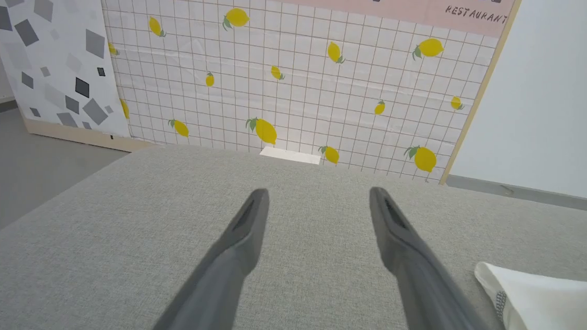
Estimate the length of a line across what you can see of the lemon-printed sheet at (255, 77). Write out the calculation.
Physical span ≈ 126.6 cm
Opposite edges: (111, 56), (471, 109)
Span in the image = √((471 − 111)² + (109 − 56)²) = 364 px
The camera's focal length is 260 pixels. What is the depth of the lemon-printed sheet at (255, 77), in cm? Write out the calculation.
Depth = focal length × physical span / span in the image = 260 × 126.6 / 364 = 90.4 cm
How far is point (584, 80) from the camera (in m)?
0.89
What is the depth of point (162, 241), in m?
0.27
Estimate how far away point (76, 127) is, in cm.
108.6
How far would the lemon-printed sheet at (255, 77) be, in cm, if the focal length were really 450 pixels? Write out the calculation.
Depth = focal length × physical span / span in the image = 450 × 126.6 / 364 = 156.5 cm
